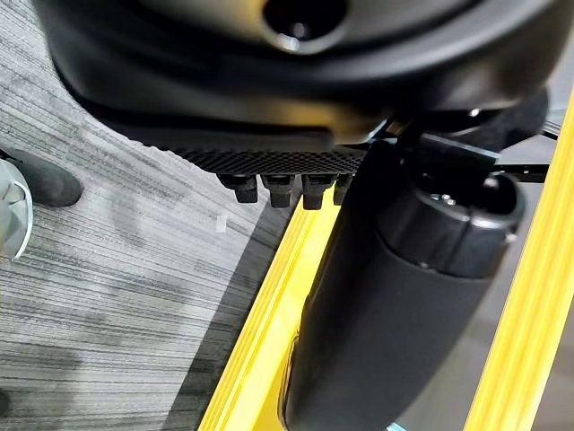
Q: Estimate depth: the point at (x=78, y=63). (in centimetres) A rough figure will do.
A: About 4 centimetres from the camera.
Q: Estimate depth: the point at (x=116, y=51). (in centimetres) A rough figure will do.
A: About 4 centimetres from the camera.
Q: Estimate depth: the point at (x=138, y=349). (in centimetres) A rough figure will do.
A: About 59 centimetres from the camera.
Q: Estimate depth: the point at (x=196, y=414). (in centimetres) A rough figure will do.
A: About 71 centimetres from the camera.
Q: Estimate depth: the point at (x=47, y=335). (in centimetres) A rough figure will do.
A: About 48 centimetres from the camera.
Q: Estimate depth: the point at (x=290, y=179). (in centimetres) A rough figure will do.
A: About 17 centimetres from the camera.
